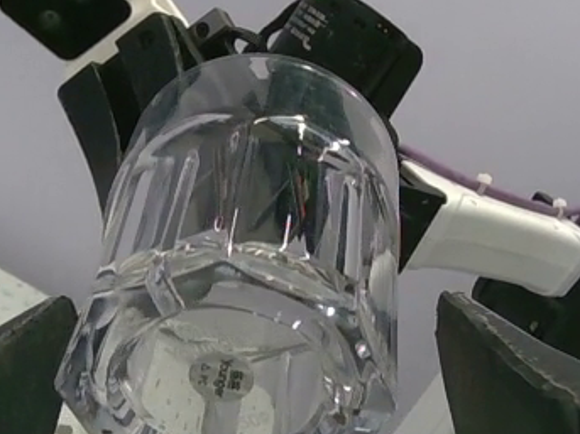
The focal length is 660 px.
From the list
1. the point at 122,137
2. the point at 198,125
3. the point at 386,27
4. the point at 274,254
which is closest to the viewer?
the point at 274,254

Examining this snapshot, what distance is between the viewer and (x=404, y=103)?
802 millimetres

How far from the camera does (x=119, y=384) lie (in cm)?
12.7

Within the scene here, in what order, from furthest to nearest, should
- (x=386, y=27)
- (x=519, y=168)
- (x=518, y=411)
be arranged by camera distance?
(x=519, y=168)
(x=386, y=27)
(x=518, y=411)

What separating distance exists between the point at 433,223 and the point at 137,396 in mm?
300

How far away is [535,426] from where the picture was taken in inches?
3.66

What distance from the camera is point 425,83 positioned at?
2.606 ft

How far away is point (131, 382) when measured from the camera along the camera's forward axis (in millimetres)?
127

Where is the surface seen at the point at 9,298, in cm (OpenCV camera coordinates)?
(-33.7, 9.7, 79.2)

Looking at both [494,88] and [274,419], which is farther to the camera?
[494,88]

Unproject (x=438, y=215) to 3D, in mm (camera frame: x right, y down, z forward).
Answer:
(90, -1, 402)

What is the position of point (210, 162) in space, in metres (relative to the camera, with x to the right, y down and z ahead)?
(-0.017, -0.012, 0.140)

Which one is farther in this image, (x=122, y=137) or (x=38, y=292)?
(x=38, y=292)

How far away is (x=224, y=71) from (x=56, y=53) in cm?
12.9

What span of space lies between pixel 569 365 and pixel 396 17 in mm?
726

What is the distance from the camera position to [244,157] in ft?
0.459

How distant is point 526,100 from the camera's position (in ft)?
2.631

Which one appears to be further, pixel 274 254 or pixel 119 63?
pixel 119 63

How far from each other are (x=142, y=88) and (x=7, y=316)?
2.011 feet

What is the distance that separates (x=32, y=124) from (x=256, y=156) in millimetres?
774

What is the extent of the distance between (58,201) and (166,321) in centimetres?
79.8

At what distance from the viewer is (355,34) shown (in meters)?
0.311

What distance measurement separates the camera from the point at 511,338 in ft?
0.369
